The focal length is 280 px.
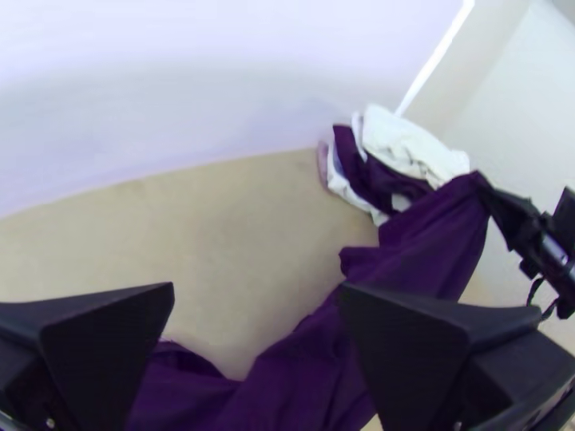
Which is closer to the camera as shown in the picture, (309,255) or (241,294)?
(241,294)

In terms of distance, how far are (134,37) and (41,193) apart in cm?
30.3

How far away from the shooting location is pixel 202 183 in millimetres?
400

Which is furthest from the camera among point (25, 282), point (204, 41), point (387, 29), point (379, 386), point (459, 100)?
point (459, 100)

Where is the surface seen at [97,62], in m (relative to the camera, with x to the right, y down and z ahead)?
(-0.239, -0.205, 0.255)

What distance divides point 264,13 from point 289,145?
36.6 cm

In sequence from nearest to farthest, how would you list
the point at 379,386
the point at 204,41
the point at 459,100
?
the point at 379,386 < the point at 204,41 < the point at 459,100

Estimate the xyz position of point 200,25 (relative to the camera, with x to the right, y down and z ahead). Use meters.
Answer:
(-0.114, -0.271, 0.308)

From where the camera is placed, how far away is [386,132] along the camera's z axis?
1.438 ft

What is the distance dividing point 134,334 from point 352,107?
75.9 centimetres

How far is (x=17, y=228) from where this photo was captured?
229 mm

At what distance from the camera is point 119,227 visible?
0.996 ft

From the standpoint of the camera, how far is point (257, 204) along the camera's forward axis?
16.41 inches

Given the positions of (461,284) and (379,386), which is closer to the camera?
(379,386)

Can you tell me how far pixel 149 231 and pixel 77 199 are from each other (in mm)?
120

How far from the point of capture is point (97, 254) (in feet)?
0.886

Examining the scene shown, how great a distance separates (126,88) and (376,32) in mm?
534

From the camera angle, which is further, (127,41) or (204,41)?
(204,41)

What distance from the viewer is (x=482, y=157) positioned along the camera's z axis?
1.363 meters

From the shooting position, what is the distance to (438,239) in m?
0.263

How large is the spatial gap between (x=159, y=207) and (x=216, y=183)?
100 mm

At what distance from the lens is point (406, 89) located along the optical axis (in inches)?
31.82

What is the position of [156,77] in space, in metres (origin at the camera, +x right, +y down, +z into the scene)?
(-0.187, -0.206, 0.335)
